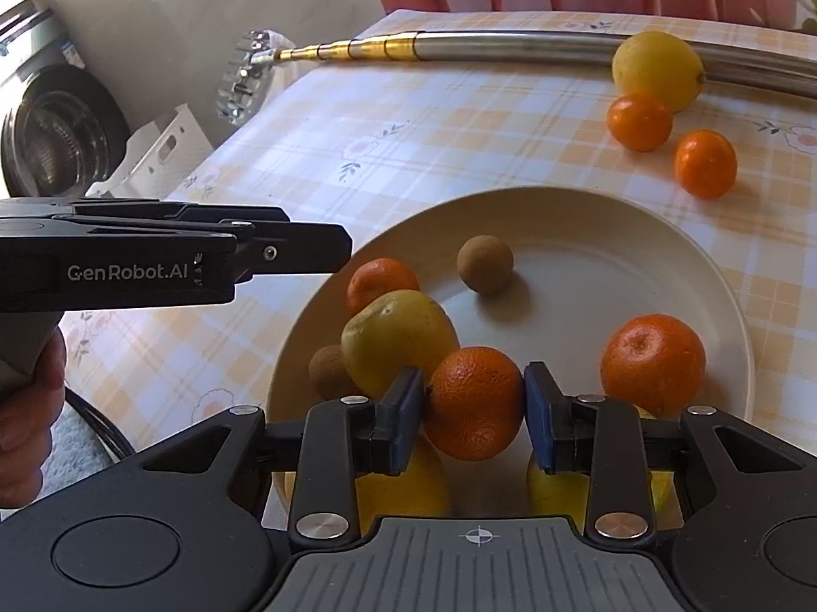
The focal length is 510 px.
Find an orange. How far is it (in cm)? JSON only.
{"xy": [475, 402], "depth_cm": 12.5}
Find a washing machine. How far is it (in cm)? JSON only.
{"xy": [56, 131], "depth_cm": 108.0}
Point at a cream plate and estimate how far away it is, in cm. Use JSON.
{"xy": [667, 253], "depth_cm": 21.1}
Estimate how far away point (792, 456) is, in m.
0.066
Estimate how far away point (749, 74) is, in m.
0.300
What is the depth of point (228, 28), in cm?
119.1
